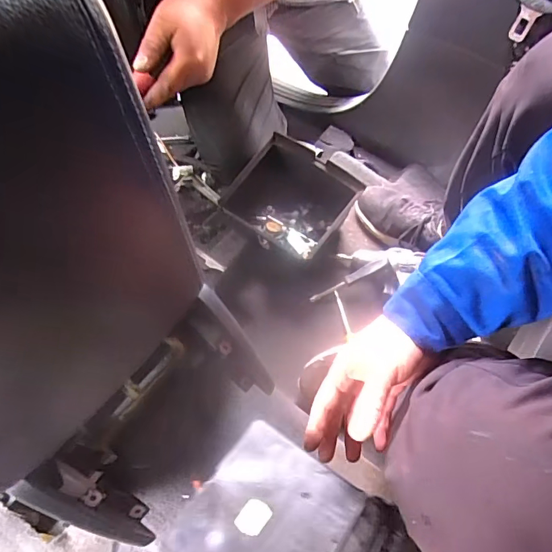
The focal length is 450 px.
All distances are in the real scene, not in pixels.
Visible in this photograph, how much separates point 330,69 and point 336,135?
0.12 m

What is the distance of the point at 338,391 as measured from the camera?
0.40 metres

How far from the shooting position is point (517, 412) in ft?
0.92

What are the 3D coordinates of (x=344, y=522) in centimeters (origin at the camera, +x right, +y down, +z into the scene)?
(5.5, 19.5, 34.9)

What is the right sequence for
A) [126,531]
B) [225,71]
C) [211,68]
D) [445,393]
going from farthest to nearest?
[225,71] → [211,68] → [126,531] → [445,393]

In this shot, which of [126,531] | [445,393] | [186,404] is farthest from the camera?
[186,404]

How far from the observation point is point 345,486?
1.203 feet

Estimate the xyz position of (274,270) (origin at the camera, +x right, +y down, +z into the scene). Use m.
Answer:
(0.000, -0.008, 0.822)

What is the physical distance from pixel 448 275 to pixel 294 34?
2.036 ft

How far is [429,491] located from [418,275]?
17.4 centimetres

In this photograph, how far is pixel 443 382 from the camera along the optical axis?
33.6cm

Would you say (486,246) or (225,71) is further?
(225,71)

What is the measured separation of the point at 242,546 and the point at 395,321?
0.683 ft

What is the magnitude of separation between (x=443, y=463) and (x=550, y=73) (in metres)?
0.36

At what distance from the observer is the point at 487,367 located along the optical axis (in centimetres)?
35.0

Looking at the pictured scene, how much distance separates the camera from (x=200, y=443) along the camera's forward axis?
1.936ft

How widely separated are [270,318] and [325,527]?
46.7cm

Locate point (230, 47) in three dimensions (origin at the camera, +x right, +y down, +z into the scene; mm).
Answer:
(-72, -376, 773)

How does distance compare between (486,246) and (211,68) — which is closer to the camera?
(486,246)

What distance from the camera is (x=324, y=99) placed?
0.97 m

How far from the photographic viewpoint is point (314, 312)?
79.8cm

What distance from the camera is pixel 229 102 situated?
2.548ft

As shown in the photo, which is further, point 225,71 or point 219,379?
point 225,71
